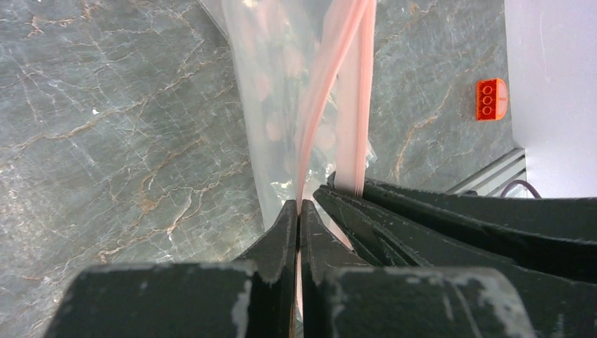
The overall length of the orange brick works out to 6.4cm.
